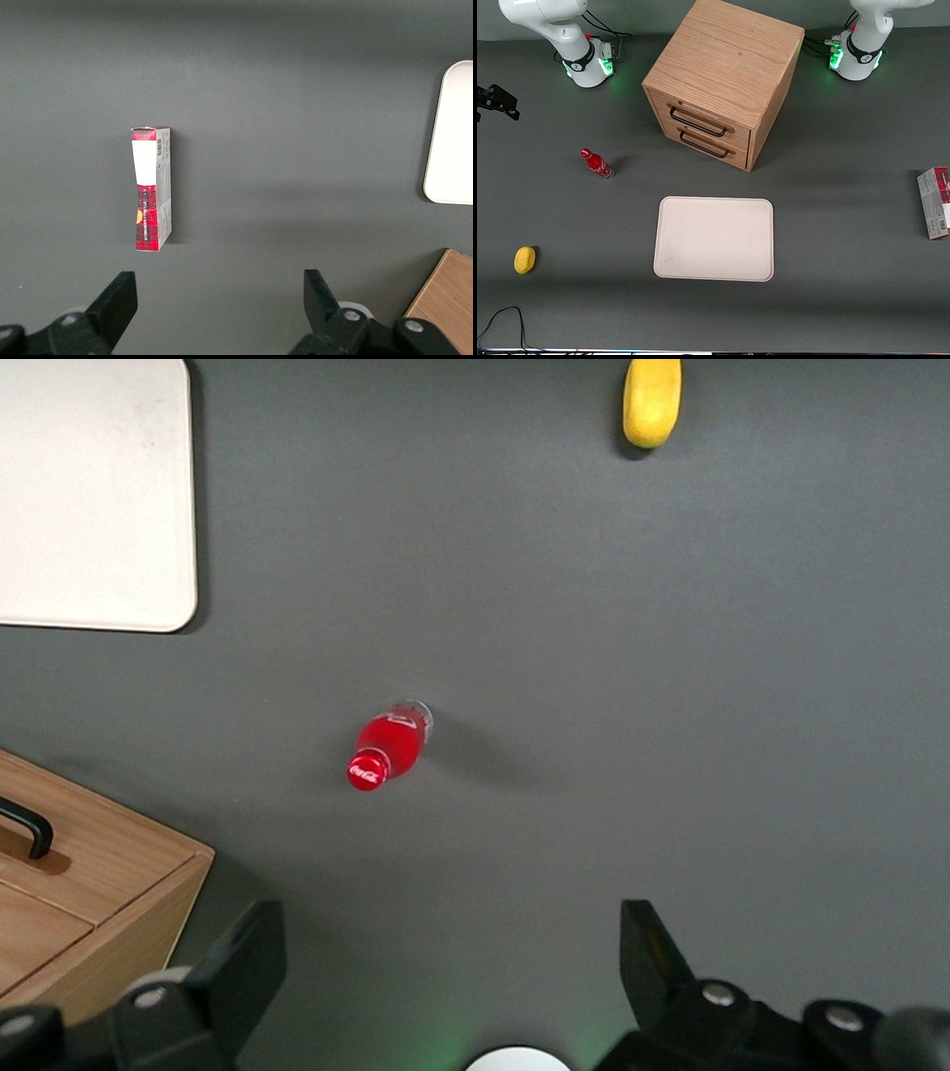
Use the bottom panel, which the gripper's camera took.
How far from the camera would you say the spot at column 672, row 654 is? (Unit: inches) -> 22.7 in.
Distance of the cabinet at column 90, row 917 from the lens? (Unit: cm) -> Close to 45.7 cm.
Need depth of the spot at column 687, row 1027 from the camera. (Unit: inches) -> Roughly 3.4 in from the viewpoint.
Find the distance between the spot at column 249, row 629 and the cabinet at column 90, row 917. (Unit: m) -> Just about 0.288 m.
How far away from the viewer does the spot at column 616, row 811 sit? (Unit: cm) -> 60.4 cm from the camera.
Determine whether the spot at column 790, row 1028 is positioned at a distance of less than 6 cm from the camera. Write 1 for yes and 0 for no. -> 0
